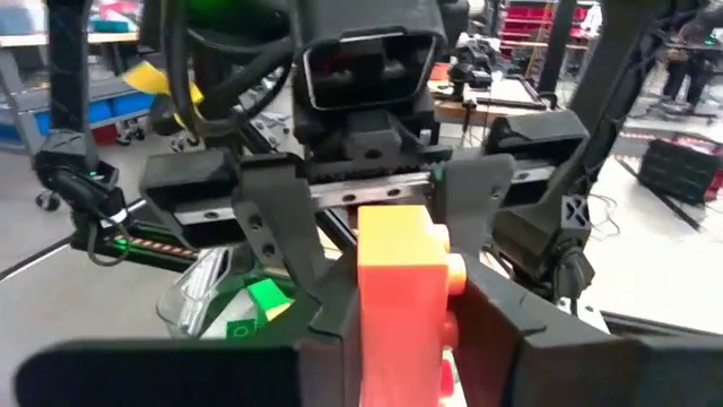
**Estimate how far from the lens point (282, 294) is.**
16.8 in

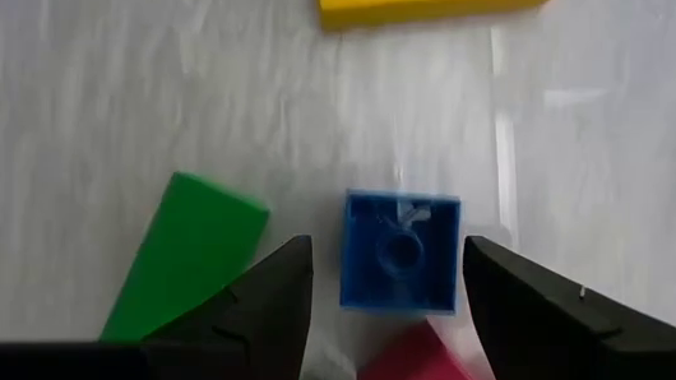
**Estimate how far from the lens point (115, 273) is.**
5.4 in

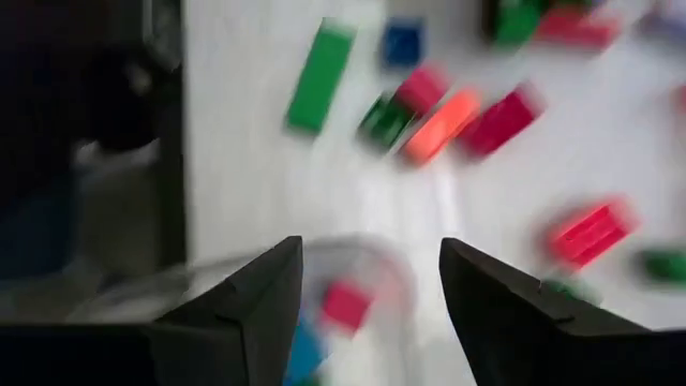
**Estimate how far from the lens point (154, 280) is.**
10.5 in

